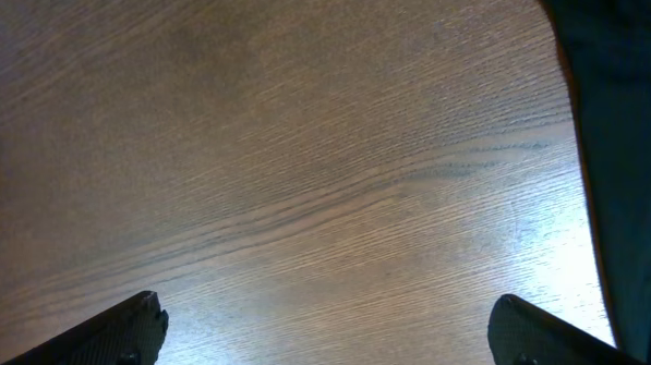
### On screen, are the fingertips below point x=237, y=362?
no

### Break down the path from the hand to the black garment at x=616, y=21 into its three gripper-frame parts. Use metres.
0.161 meters to the right, 0.071 meters up, 0.145 meters forward

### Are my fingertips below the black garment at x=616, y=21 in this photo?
yes

